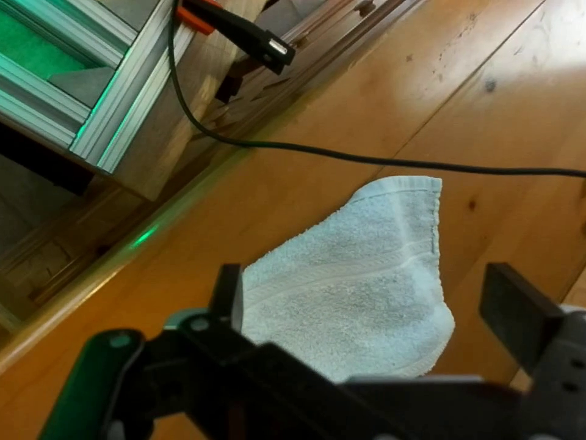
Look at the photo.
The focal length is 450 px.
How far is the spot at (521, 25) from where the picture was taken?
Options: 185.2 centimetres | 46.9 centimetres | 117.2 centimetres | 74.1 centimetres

46.9 centimetres

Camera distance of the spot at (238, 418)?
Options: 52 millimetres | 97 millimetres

97 millimetres

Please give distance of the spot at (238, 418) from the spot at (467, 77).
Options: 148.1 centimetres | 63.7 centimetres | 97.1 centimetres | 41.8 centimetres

41.8 centimetres

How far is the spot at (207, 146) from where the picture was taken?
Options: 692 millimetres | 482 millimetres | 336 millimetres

482 millimetres

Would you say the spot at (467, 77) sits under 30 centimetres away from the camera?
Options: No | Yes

No

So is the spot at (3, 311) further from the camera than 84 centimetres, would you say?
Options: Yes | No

No

